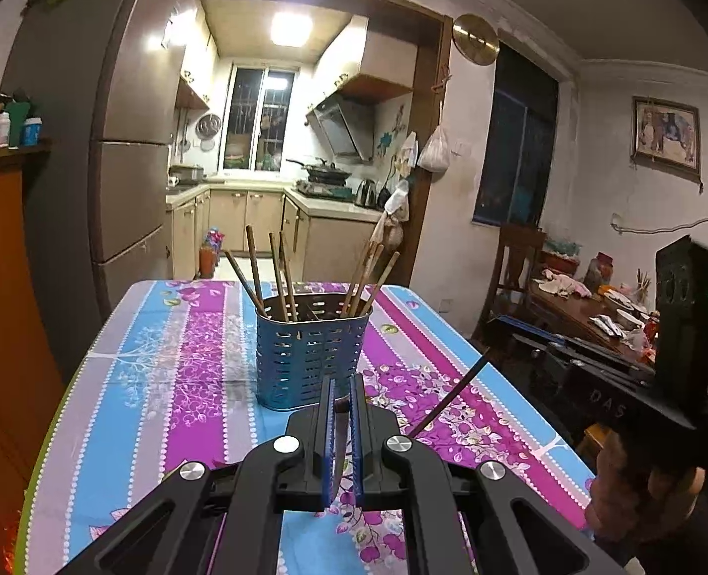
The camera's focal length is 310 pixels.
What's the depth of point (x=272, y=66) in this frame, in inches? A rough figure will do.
112 in
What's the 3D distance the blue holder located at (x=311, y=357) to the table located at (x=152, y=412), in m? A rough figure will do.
0.24 m
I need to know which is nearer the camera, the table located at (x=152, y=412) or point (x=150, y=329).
The table located at (x=152, y=412)
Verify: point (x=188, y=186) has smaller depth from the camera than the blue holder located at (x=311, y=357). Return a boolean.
False
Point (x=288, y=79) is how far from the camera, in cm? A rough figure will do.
303 cm
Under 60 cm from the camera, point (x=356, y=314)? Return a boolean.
True
